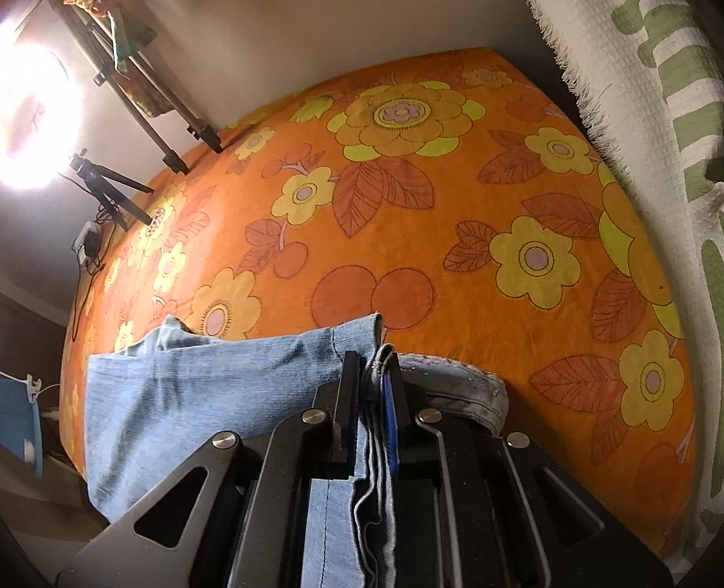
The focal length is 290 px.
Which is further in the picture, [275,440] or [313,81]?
[313,81]

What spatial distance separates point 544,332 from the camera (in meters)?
0.14

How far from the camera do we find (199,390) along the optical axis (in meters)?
0.18

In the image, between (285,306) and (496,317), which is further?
(285,306)

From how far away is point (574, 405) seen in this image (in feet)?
0.40

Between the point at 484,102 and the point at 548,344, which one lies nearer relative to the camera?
the point at 548,344

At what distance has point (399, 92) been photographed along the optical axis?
28.4 cm

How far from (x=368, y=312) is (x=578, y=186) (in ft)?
0.64

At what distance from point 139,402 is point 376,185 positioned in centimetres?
30.5

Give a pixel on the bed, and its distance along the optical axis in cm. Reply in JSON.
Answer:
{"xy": [457, 203], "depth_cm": 19.7}

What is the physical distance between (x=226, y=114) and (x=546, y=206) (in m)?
0.50

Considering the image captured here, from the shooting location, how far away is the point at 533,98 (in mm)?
220

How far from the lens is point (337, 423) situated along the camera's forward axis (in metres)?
0.08

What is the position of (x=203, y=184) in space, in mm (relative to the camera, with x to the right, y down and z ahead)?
(-229, -156, 345)

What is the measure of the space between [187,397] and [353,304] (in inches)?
5.97

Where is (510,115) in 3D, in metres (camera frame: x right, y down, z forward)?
(0.148, -0.179, 0.218)

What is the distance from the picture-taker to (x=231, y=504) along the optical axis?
5.1 centimetres

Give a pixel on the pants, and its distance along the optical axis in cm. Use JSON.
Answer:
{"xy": [192, 389], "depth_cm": 18.4}

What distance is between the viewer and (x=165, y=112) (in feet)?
1.05
